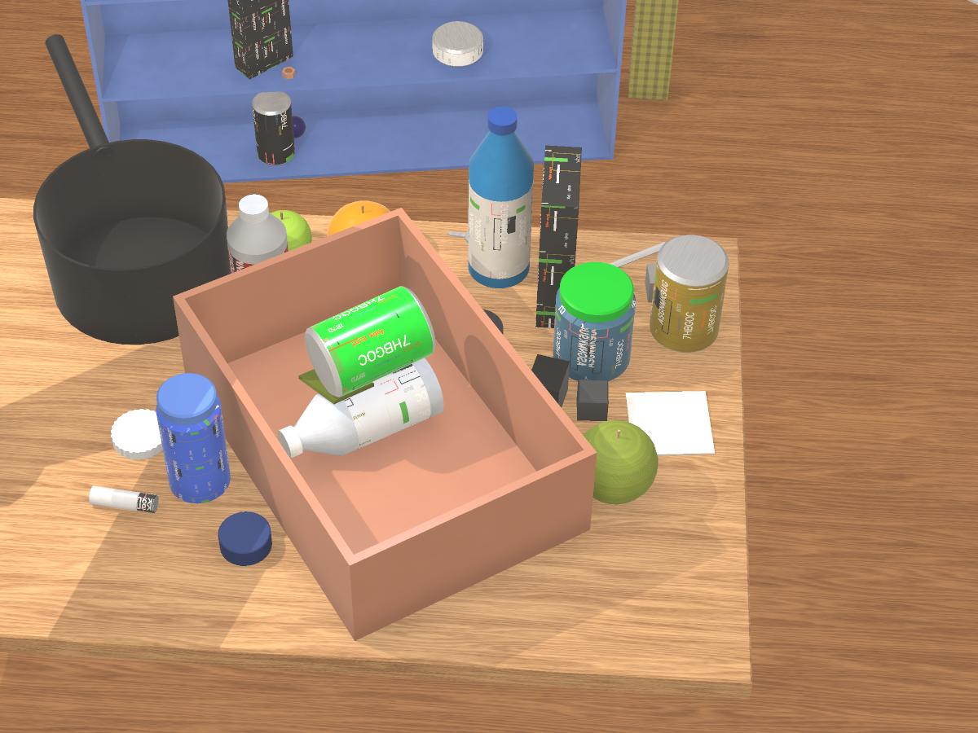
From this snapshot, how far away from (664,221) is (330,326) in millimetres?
1504

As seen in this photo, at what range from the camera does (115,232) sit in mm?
2137

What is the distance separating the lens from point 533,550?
1.847 meters

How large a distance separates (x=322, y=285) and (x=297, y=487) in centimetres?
31.8

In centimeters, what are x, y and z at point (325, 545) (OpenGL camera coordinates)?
(-14.9, -16.3, -174.7)

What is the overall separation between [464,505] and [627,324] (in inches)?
12.27

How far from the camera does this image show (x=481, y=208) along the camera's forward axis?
2.013 metres

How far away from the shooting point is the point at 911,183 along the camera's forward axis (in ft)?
10.922

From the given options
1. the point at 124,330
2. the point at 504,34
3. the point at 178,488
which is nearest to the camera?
the point at 178,488

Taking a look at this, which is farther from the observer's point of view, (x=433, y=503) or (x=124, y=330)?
(x=124, y=330)

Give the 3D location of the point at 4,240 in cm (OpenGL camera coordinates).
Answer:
(-53.9, 14.0, -213.2)

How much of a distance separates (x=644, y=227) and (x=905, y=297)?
17.68 inches

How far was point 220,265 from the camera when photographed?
2.033 meters

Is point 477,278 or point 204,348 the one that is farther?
point 477,278

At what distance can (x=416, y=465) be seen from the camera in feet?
6.312

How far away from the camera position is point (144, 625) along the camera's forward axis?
5.892 feet

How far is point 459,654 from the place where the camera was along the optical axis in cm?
177.9
